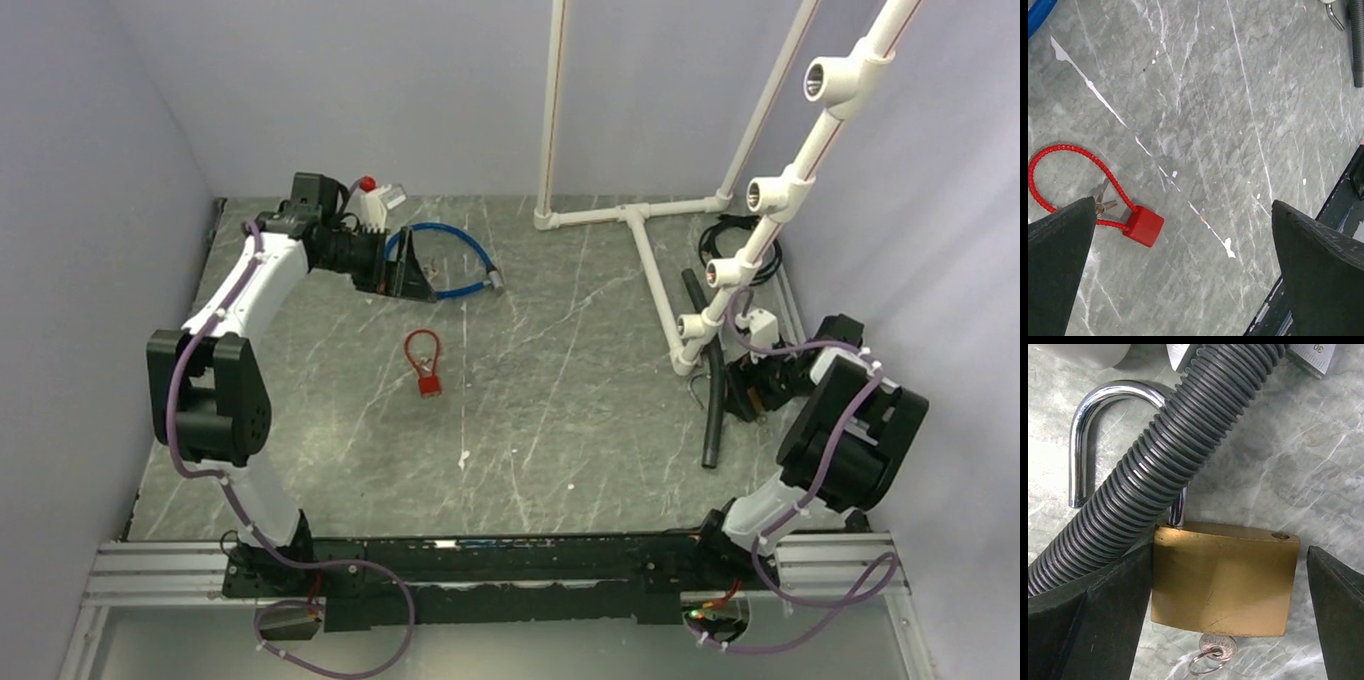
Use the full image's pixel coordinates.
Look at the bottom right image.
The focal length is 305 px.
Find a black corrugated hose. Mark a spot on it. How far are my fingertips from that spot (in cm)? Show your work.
Where the fingertips would meet: at (1230, 548), depth ≈ 14.9 cm
Black corrugated hose: at (1164, 463), depth ≈ 10.6 cm
Ahead = object depth - fingertip depth = 10.6 - 14.9 = -4.3 cm
Right of the fingertips ≈ -2.1 cm
Down from the fingertips ≈ -3.5 cm
Total distance = √(ahead² + right² + down²) = √((-4.3)² + (-2.1)² + (-3.5)²) = 5.9 cm
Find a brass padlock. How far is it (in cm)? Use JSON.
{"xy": [1223, 578], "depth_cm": 13.6}
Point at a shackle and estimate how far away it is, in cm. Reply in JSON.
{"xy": [1080, 429], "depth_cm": 13.5}
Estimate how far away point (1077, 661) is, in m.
0.076
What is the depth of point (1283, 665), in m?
0.170
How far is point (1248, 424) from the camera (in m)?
0.137
